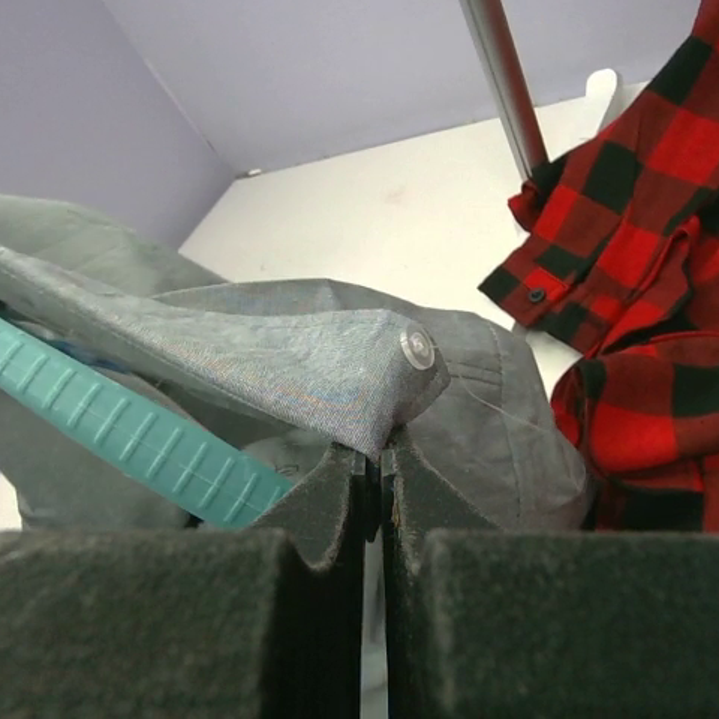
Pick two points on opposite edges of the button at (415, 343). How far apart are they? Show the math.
Actual size ~ 1.1 cm
Edges: (407, 326), (428, 368)
Size in the image = sqrt((428 - 407)**2 + (368 - 326)**2) = 47 px
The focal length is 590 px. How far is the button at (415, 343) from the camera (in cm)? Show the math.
Depth = focal length * actual size / size in the image = 590 * 1.1 / 47 = 13.8 cm
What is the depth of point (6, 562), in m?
0.03
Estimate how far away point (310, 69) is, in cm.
75.4
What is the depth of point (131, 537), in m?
0.04
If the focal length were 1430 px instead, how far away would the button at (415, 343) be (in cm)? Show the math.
Depth = focal length * actual size / size in the image = 1430 * 1.1 / 47 = 33.5 cm
